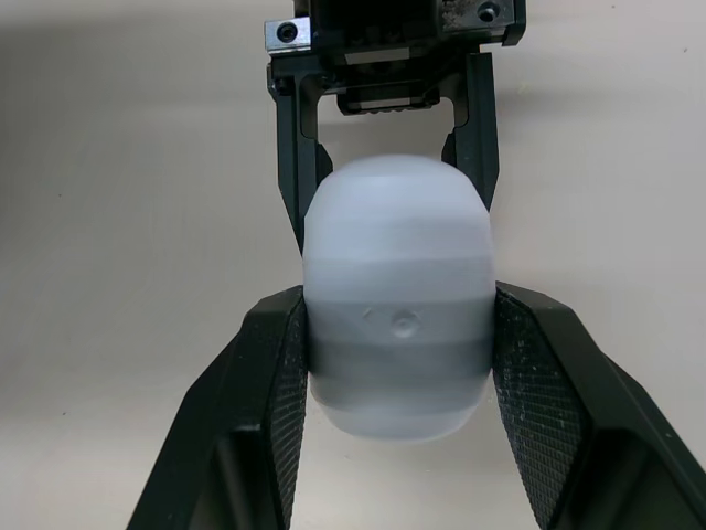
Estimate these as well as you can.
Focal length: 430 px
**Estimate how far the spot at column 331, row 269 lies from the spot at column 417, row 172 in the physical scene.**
2.7cm.

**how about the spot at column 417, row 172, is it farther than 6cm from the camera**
Yes.

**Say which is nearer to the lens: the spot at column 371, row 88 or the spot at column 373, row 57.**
The spot at column 373, row 57.

